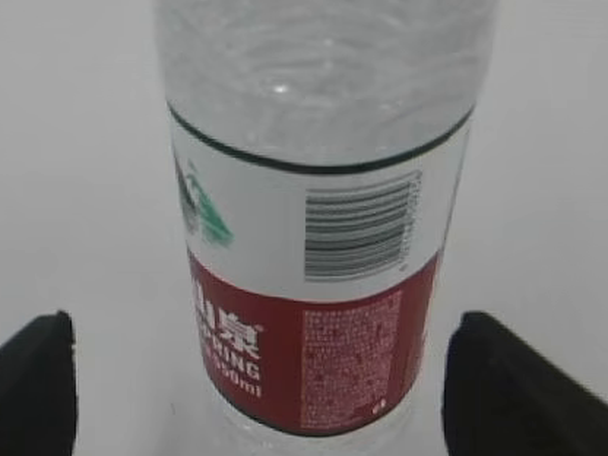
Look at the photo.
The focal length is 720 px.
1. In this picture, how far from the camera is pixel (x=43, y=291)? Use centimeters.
Approximately 26.0cm.
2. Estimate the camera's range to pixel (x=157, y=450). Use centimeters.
It's 21.8cm away.
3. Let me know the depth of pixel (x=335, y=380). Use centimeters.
Its depth is about 17.0cm.
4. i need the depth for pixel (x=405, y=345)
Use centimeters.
The camera is 17.5cm from pixel (x=405, y=345).
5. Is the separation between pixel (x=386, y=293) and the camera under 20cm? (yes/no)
yes
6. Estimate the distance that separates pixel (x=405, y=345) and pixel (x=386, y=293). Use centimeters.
Around 2.7cm.
